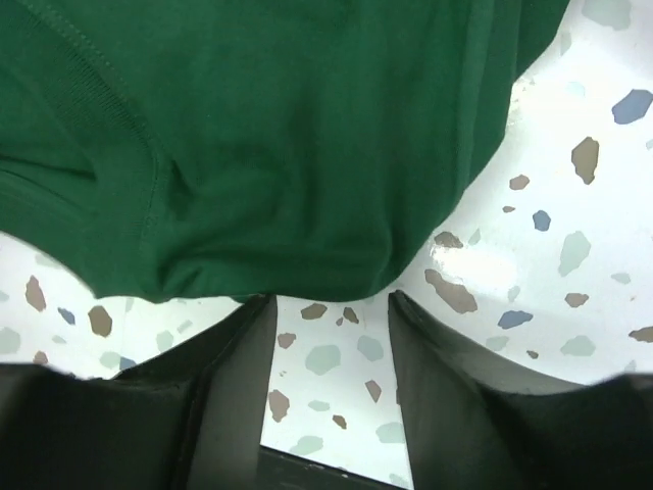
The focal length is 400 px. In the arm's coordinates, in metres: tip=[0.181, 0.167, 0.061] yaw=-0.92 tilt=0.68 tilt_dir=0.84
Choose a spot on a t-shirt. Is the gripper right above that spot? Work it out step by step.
T-shirt: pixel (198, 148)
Going straight down, the gripper lands at: (338, 284)
Offset right in the picture ≈ -0.047 m
Offset up in the picture ≈ 0.054 m
Picture right, in the arm's axes = (cos(yaw), sin(yaw)) = (cos(-0.92), sin(-0.92)) = (0.606, -0.796)
Picture up, in the arm's axes = (-sin(yaw), cos(yaw)) = (0.796, 0.606)
Move = offset right × picture right + offset up × picture up = -0.047 × (0.606, -0.796) + 0.054 × (0.796, 0.606) = (0.015, 0.070) m
New position = tip + move = (0.181, 0.167) + (0.015, 0.070) = (0.196, 0.237) m
Distance to move = √(0.015² + 0.070²) = 0.072 m
Lined up (within 0.02 m)? 0.072 ≥ 0.02, so no
